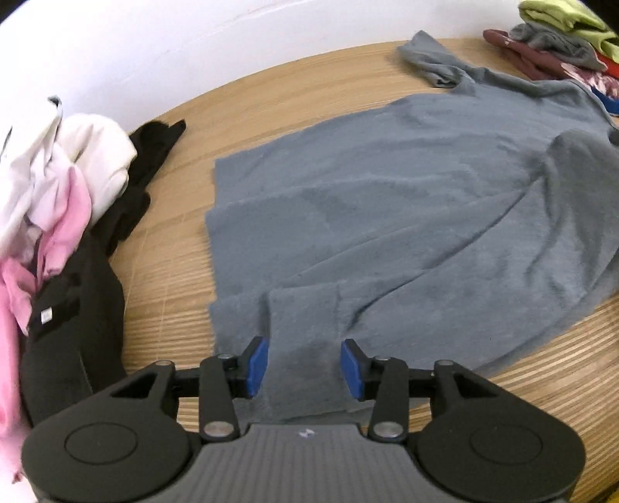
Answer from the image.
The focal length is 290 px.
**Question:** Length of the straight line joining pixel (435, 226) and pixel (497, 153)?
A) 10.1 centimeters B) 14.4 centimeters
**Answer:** B) 14.4 centimeters

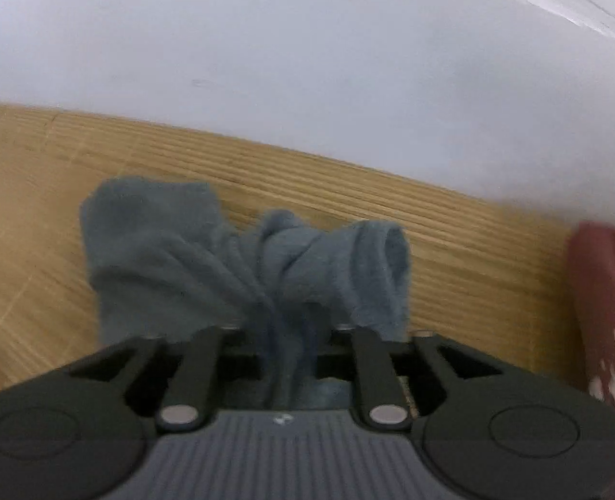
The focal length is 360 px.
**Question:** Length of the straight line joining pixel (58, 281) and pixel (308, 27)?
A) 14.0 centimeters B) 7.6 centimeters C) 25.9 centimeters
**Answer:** C) 25.9 centimeters

